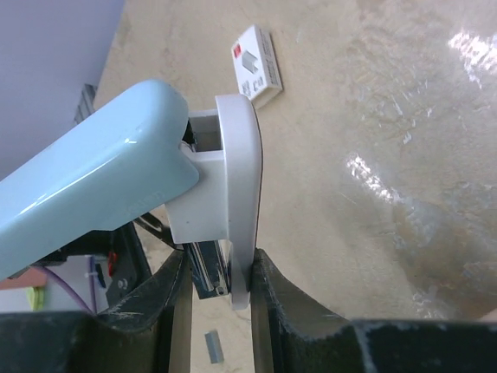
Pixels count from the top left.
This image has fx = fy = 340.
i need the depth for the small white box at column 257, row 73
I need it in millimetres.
248
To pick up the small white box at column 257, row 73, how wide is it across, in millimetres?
32
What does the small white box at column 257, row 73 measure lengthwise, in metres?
0.058
